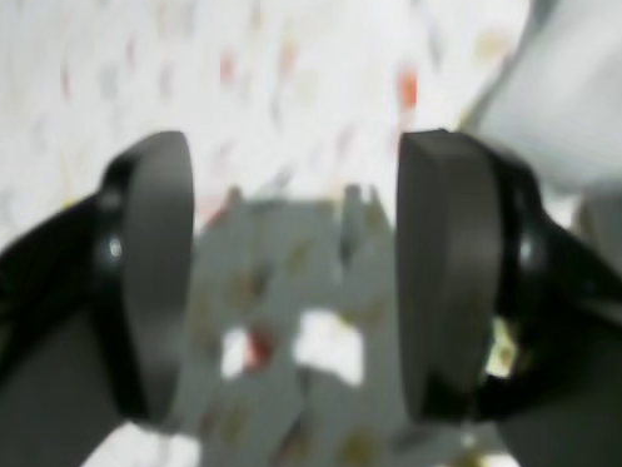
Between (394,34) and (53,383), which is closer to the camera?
(53,383)

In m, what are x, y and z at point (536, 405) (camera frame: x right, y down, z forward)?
(0.028, 0.022, 0.086)

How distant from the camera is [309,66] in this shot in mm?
277

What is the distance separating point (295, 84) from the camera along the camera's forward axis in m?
0.277

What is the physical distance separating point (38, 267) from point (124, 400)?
24 millimetres

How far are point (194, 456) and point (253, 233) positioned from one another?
0.287 ft

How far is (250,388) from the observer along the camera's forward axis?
256 millimetres

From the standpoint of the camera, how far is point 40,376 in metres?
0.077

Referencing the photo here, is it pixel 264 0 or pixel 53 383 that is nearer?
pixel 53 383

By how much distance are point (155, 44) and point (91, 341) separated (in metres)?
0.238

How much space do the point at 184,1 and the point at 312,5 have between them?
60mm

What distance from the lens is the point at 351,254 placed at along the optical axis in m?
0.255

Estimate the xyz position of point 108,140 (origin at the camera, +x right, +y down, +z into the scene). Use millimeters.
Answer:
(-88, -40, 297)

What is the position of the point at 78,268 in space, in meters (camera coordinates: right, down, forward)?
(-0.029, 0.004, 0.086)

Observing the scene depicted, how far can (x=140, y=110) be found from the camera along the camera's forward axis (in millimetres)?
296

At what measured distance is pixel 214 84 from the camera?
28.9 cm

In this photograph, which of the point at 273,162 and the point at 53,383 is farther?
the point at 273,162

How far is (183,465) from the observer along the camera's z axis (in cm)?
25.8

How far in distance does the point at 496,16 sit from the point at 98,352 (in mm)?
217

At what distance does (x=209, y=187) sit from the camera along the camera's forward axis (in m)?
0.278

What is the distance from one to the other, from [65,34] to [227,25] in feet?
0.263
